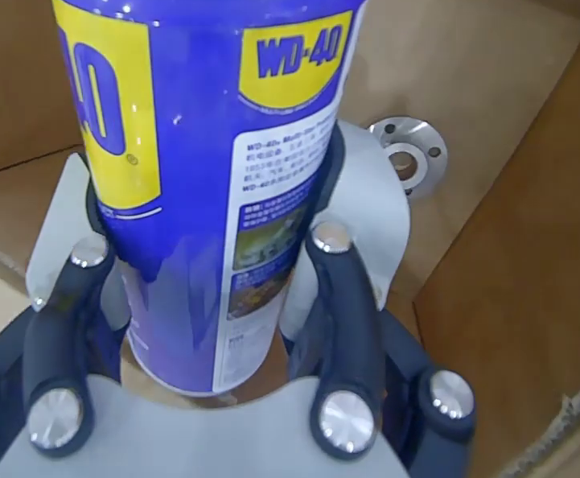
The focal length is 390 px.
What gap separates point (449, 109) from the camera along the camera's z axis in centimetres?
24.4

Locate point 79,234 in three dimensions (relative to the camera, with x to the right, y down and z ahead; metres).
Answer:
(-0.052, 0.000, 0.089)

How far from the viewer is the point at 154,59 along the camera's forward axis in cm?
5.4

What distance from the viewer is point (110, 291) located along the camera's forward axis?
0.288 ft

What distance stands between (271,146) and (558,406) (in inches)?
5.69

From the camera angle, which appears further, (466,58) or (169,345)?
(466,58)

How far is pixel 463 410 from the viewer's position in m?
0.076

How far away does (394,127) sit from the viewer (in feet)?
0.818

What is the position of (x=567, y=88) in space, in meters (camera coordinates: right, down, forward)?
(0.150, -0.079, 0.214)

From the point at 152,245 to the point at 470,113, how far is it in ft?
0.741

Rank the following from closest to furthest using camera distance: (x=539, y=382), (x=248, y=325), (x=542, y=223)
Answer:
1. (x=248, y=325)
2. (x=539, y=382)
3. (x=542, y=223)

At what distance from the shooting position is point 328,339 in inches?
2.95

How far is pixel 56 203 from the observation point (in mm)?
94

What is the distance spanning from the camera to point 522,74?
22.9 cm

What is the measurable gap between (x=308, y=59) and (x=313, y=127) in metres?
0.016

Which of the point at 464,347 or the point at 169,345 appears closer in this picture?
the point at 169,345

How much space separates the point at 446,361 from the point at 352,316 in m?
0.189

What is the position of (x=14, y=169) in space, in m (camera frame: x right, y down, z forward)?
(-0.182, -0.042, 0.222)

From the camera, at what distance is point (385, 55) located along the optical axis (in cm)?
23.5

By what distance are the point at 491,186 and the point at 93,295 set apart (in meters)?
0.251

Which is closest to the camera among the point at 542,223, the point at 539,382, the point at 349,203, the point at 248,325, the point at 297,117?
the point at 297,117

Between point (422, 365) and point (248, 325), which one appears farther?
point (248, 325)
